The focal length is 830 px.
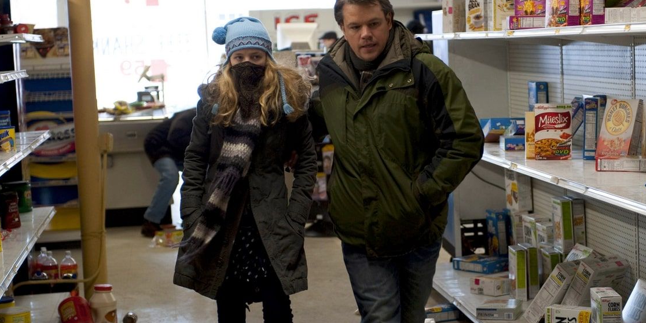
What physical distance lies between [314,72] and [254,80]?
3.77 metres

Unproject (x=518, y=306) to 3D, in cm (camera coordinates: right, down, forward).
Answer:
(96, 71, 410)

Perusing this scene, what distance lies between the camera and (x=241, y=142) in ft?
9.77

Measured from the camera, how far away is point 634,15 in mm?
2917

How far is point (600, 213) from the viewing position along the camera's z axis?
4.11 metres

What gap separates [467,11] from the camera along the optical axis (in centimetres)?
457

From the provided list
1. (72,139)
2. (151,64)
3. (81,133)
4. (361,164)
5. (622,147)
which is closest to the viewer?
(361,164)

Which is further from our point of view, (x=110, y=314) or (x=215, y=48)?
(x=215, y=48)

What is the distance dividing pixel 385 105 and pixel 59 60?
4.67m

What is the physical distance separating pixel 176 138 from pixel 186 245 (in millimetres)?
4180

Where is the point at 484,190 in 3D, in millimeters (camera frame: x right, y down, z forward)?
(1019, 180, 5242)

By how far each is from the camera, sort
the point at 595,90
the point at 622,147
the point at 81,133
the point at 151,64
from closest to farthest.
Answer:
the point at 622,147 → the point at 595,90 → the point at 81,133 → the point at 151,64

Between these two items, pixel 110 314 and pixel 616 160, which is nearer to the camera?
pixel 616 160

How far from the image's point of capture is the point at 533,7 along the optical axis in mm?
3734

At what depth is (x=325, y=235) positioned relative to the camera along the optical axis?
23.4 ft

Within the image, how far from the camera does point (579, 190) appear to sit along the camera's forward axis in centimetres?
312

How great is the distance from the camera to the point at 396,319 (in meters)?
2.94

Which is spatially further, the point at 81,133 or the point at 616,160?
the point at 81,133

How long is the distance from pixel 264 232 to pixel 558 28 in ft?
4.62

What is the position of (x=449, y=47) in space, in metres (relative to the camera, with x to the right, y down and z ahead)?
(0.78, -0.71, 5.13)

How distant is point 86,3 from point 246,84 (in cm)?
232

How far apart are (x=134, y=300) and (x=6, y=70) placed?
1653 mm

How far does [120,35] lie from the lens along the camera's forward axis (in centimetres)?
904
